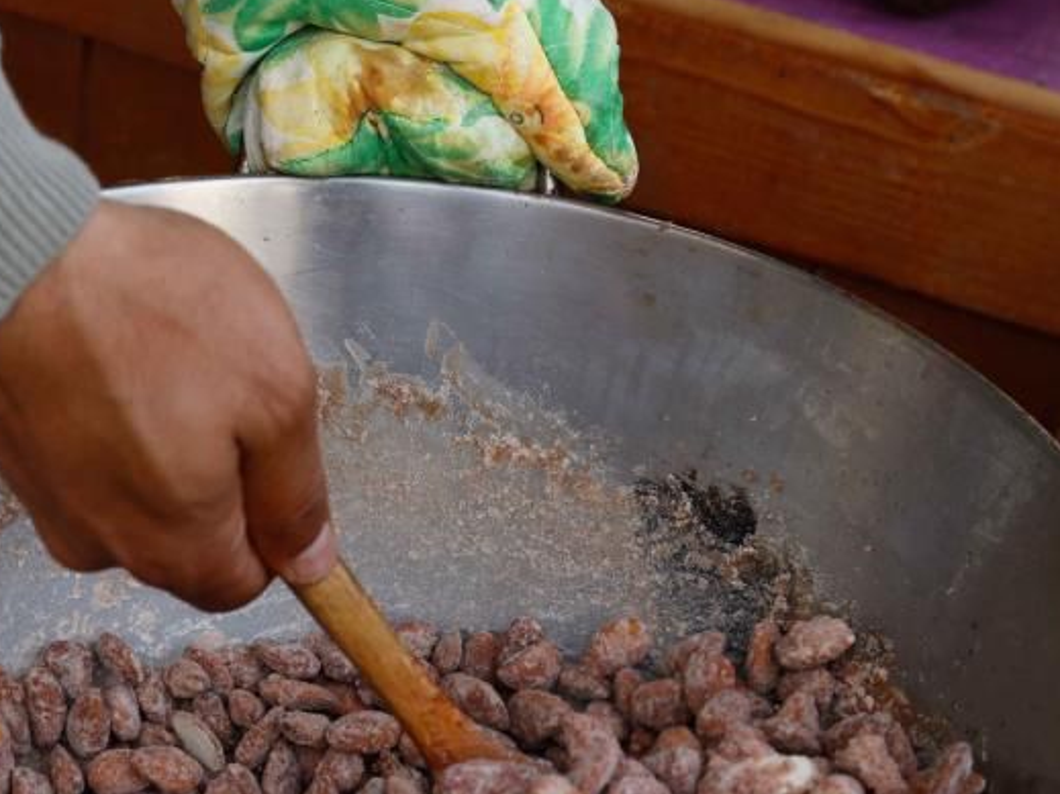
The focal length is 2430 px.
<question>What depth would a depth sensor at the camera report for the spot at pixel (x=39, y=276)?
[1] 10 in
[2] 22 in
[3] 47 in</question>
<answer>[2] 22 in</answer>
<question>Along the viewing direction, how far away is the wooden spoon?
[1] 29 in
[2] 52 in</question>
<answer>[1] 29 in</answer>
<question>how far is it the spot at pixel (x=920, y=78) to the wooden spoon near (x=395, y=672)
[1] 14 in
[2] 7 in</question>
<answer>[1] 14 in</answer>
